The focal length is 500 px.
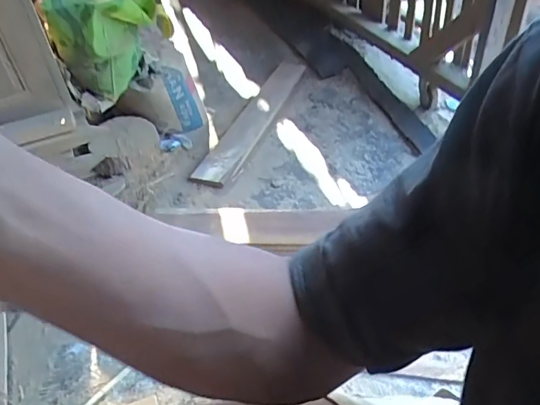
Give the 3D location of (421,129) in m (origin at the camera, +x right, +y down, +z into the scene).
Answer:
(0.389, -0.186, 1.276)

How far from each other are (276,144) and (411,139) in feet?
1.118

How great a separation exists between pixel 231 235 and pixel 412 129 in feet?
1.874

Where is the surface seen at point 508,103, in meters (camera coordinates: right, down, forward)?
(0.119, -0.049, 0.248)

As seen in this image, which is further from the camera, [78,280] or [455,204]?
[455,204]

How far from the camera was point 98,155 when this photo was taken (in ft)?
3.773

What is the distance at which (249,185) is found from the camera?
46.03 inches

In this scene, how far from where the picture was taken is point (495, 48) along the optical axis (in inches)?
41.96

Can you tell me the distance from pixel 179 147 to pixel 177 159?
47 mm

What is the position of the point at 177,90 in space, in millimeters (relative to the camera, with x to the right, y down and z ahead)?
(-232, -281, 1250)

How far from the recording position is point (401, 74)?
141.1 cm

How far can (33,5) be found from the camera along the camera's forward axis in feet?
3.761

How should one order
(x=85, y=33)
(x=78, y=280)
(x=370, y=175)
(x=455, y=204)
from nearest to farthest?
(x=78, y=280) < (x=455, y=204) < (x=85, y=33) < (x=370, y=175)

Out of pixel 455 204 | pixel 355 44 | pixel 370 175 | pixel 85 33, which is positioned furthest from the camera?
pixel 355 44

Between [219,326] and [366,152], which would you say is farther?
[366,152]

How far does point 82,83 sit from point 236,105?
0.421 m

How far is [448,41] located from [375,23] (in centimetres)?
29.3

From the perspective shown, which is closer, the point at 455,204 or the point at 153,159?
the point at 455,204

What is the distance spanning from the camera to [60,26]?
108.4 cm

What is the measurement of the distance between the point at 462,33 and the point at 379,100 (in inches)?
11.12

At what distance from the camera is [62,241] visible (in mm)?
214

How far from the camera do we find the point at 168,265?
10.05 inches

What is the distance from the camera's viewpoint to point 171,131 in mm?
1325
